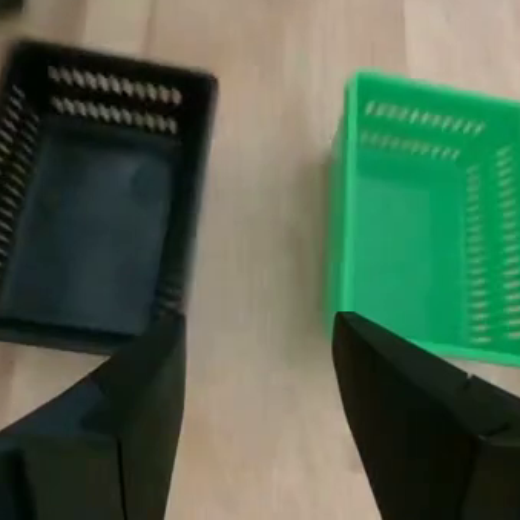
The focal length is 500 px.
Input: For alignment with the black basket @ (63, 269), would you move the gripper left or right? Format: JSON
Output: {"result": "left"}
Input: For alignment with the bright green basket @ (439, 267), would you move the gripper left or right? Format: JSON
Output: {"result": "right"}
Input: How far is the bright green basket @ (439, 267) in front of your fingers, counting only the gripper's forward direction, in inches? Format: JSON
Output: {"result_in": 7.3}
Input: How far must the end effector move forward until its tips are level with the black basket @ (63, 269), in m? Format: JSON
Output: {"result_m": 0.161}
